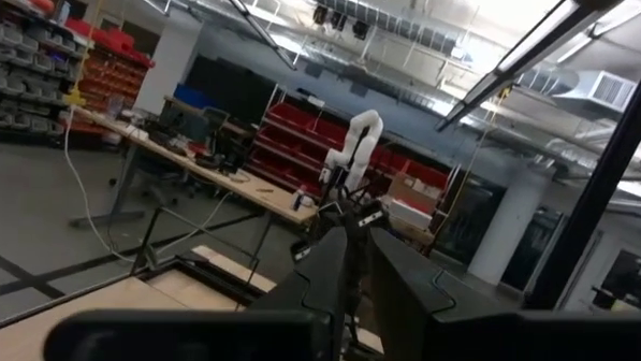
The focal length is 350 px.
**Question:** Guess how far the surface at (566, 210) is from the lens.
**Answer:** 180.3 in.

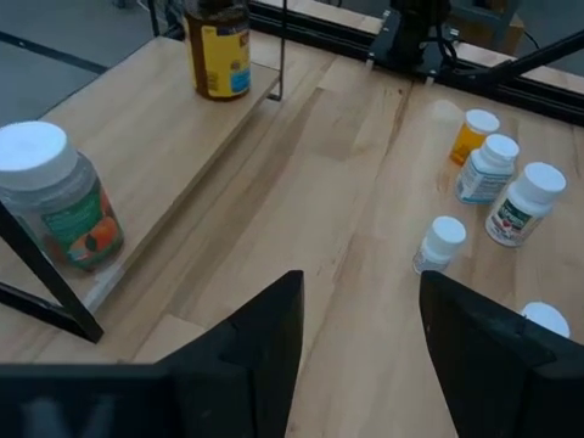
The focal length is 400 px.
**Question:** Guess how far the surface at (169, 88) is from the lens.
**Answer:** 20.5 in.

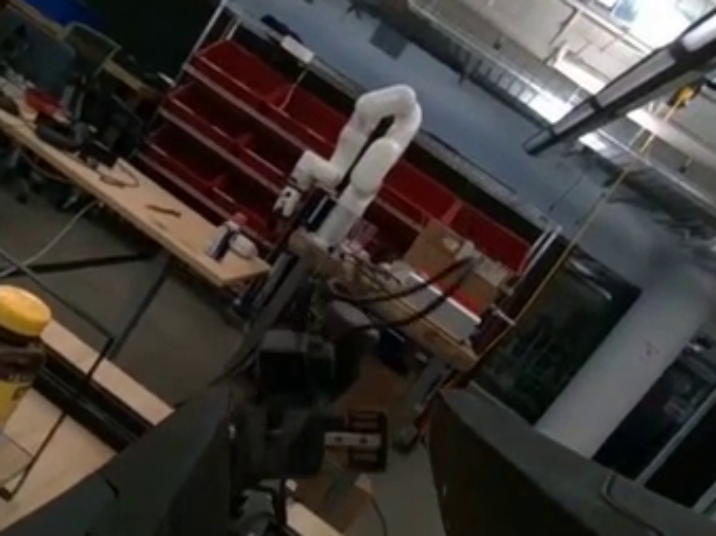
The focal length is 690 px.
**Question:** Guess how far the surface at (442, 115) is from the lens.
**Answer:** 197.4 in.

